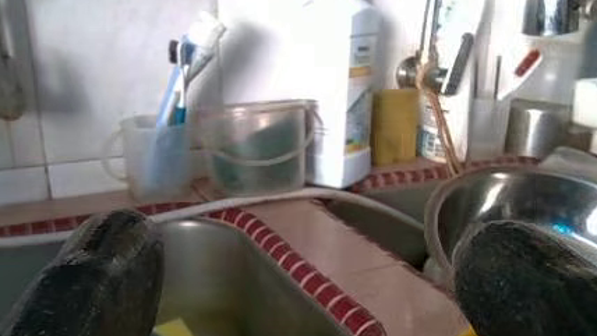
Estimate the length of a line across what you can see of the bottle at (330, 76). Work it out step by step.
Actual size ~ 7.9 cm
Edges: (300, 74), (372, 79)
Size in pixels = sqrt((372 - 300)**2 + (79 - 74)**2) = 72 px
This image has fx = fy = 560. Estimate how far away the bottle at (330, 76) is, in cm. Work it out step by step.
Distance = focal length * actual size / size in pixels = 560 * 7.9 / 72 = 61.4 cm
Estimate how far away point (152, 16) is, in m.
0.577
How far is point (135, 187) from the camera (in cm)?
57.1
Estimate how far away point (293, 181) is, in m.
0.573
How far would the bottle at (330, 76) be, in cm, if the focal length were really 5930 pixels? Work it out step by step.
Distance = focal length * actual size / size in pixels = 5930 * 7.9 / 72 = 650.7 cm
